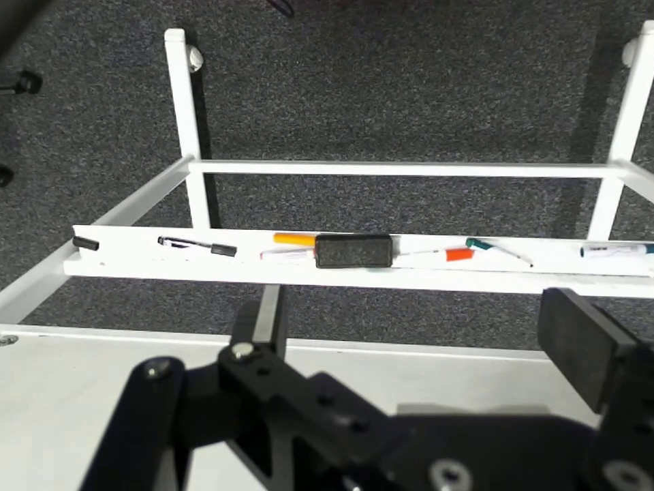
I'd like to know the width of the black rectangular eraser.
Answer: about 5.7 centimeters
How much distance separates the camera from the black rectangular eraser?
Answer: about 76.6 centimeters
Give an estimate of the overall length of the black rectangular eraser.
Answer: about 13.2 centimeters
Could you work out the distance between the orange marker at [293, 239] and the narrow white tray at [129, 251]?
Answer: about 30.1 centimeters
